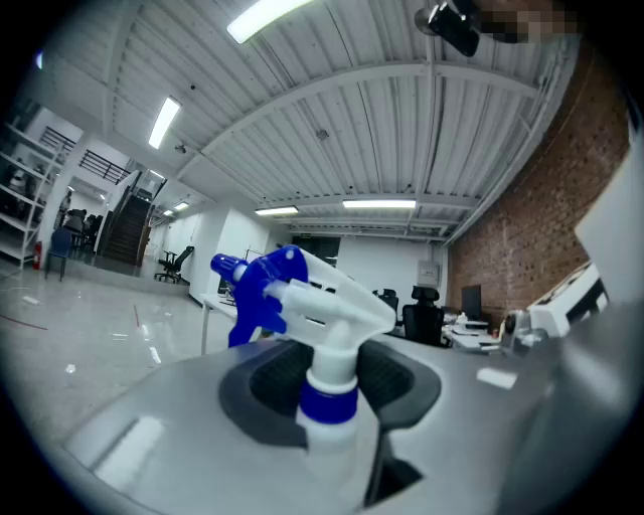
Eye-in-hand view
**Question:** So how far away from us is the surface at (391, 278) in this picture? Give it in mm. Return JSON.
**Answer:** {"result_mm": 3517}

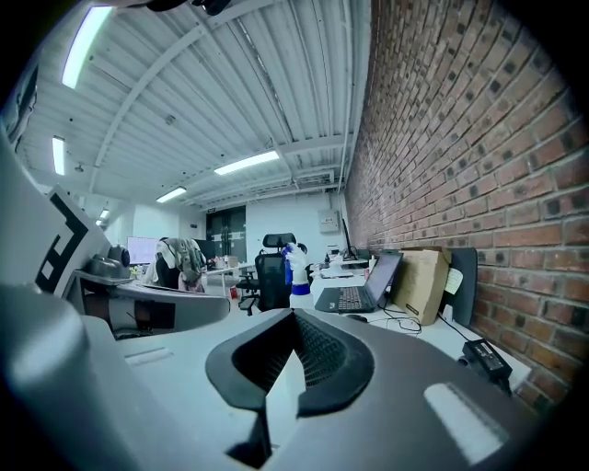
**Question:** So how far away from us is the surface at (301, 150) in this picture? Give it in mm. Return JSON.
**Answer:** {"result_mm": 2015}

